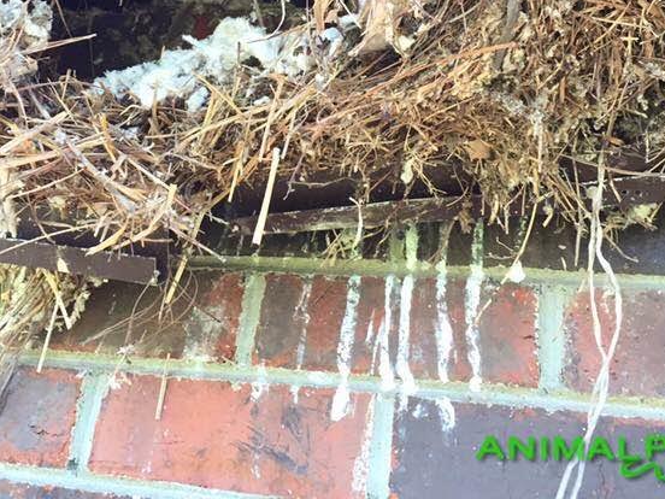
<question>what is distance of the nest debris @ (x=378, y=24) to the camera
a) 443.8 centimeters
b) 263.7 centimeters
c) 156.7 centimeters
d) 93.1 centimeters</question>
<answer>d) 93.1 centimeters</answer>
<question>I'm trying to figure out if the spot at (x=323, y=77) or the spot at (x=106, y=357) is closer to the camera. Which?
a) the spot at (x=323, y=77)
b) the spot at (x=106, y=357)</question>
<answer>a) the spot at (x=323, y=77)</answer>
<question>In this image, is the red brick @ (x=327, y=304) over 50 centimeters away from the camera?
a) No
b) Yes</question>
<answer>b) Yes</answer>
<question>How far does the spot at (x=408, y=332) lie from the point of view of this shot?
a) 107.1 centimeters
b) 53.7 centimeters
c) 213.8 centimeters
d) 26.9 centimeters</question>
<answer>a) 107.1 centimeters</answer>
<question>Taking depth into account, what's the distance between the red brick @ (x=327, y=304) and the nest debris @ (x=378, y=24)?
a) 27.8 centimeters
b) 7.7 centimeters
c) 52.8 centimeters
d) 14.7 centimeters</question>
<answer>a) 27.8 centimeters</answer>
<question>distance from the spot at (x=323, y=77) to the spot at (x=106, y=357)?
a) 64.8 centimeters
b) 127.8 centimeters
c) 32.8 centimeters</question>
<answer>c) 32.8 centimeters</answer>
